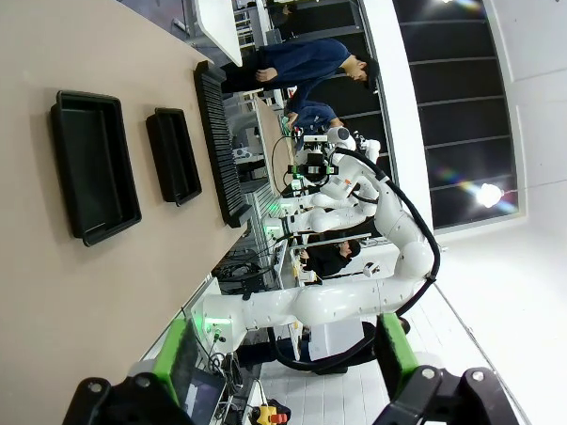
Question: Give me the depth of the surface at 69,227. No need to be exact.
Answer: 35cm.

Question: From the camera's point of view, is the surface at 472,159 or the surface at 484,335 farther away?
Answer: The surface at 472,159.

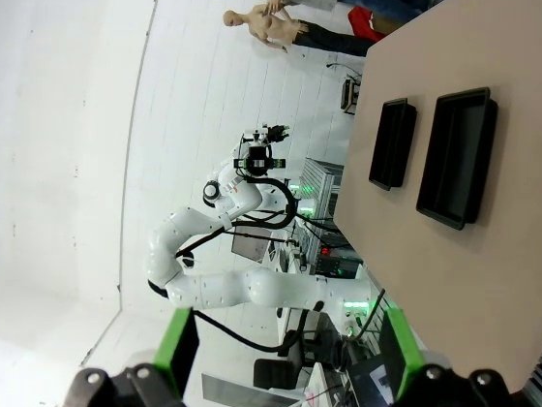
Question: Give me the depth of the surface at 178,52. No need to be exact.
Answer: 346cm.

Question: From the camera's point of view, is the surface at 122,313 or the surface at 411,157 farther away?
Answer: The surface at 122,313.

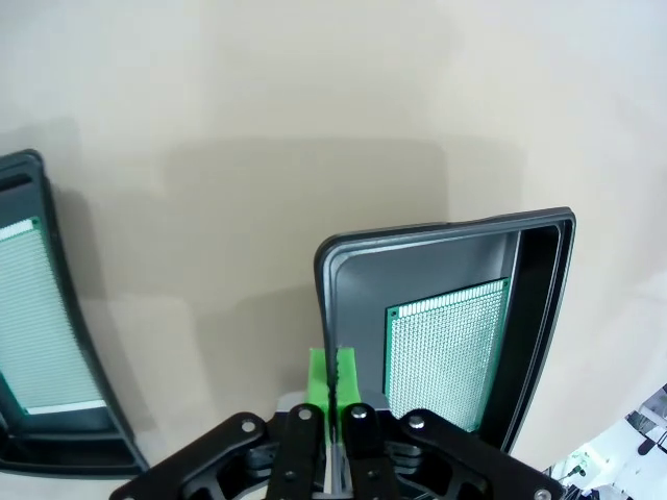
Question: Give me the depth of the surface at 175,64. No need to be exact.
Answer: 16cm.

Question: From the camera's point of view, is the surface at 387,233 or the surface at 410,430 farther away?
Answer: The surface at 387,233.

